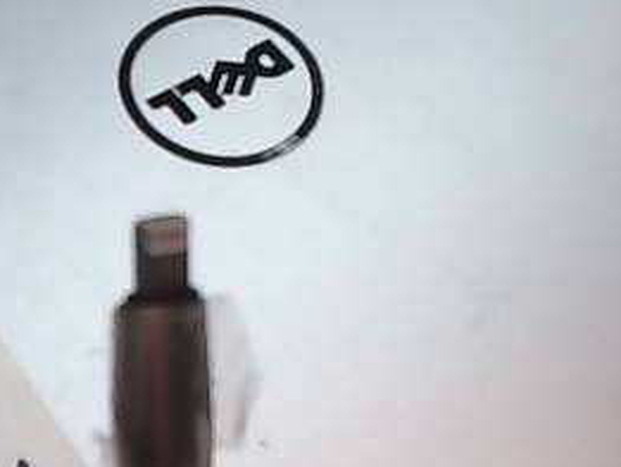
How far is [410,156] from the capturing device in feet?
0.687

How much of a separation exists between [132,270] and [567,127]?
0.306 ft

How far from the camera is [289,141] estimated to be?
0.206m

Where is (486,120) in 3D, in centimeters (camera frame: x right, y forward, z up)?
(3.5, 21.7, 2.2)

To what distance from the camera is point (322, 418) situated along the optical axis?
0.177 metres

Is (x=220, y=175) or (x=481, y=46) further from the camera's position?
(x=481, y=46)

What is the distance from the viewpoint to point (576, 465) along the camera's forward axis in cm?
18.0

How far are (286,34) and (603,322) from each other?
8.4 centimetres

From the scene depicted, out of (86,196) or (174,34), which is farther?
(174,34)

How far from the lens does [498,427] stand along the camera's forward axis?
182 millimetres

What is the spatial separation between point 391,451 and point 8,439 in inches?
2.41

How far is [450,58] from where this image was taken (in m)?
0.225

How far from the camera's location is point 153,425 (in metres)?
0.093

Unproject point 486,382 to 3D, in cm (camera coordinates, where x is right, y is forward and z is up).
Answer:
(3.0, 18.6, -2.6)

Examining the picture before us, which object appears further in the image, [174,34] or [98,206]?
[174,34]

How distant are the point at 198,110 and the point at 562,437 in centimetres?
8.9

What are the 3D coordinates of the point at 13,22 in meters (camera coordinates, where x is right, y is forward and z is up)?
(-0.059, 0.211, 0.041)

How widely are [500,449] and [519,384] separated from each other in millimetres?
13

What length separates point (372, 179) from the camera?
20.5 cm

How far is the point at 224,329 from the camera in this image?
0.600 feet
